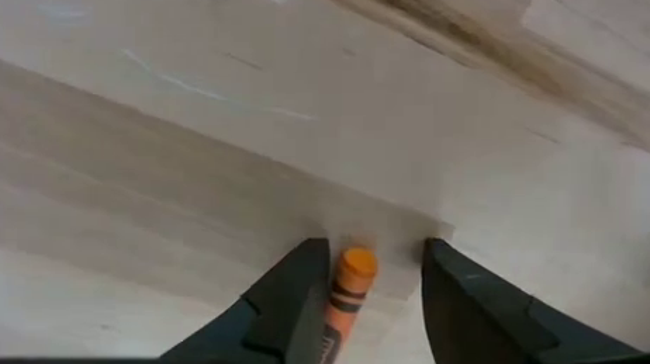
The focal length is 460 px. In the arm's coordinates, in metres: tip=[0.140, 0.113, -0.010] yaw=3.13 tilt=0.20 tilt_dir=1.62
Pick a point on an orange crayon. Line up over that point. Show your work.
Orange crayon: pixel (343, 293)
Going straight down, the gripper lands at: (381, 263)
Offset right in the picture: about -0.009 m
Offset up in the picture: about -0.004 m
Picture right, in the arm's axes = (cos(yaw), sin(yaw)) = (cos(3.13), sin(3.13)) = (-1.000, 0.012)
Picture up, in the arm's axes = (-sin(yaw), cos(yaw)) = (-0.012, -1.000)
Move = offset right * picture right + offset up * picture up = -0.009 * (-1.000, 0.012) + (-0.004) * (-0.012, -1.000) = (0.009, 0.004) m
New position = tip + move = (0.140, 0.113) + (0.009, 0.004) = (0.149, 0.117) m
Length of the move = sqrt(0.009^2 + 0.004^2) = 0.010 m
Already lined up (within 0.02 m)? 0.010 < 0.02, so yes
